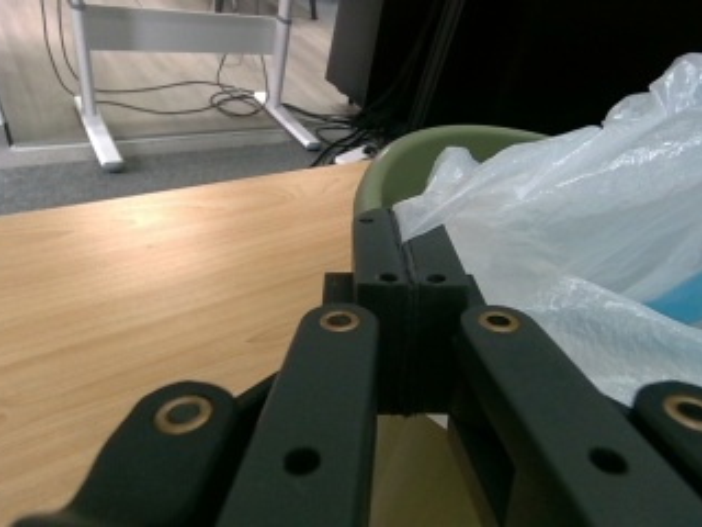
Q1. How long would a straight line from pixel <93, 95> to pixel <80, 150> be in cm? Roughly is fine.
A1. 24

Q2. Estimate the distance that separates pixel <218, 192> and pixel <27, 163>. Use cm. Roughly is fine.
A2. 135

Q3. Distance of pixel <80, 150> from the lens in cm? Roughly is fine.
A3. 159

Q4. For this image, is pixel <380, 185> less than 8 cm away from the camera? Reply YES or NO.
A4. NO.

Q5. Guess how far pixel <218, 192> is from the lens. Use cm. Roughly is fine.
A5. 51

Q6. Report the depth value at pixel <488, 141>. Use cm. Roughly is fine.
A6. 26

